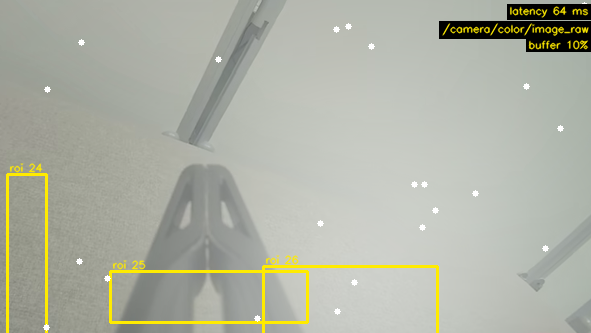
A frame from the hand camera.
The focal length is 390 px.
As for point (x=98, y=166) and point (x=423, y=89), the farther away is point (x=423, y=89).
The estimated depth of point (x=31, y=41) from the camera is 57.8 centimetres.
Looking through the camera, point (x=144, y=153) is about 38.3 centimetres away.
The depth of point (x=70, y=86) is 63.6 centimetres.
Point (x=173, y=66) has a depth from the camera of 67.2 centimetres.
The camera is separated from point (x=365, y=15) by 72.4 centimetres.
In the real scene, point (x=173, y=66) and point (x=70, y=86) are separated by 19.0 centimetres, point to point.
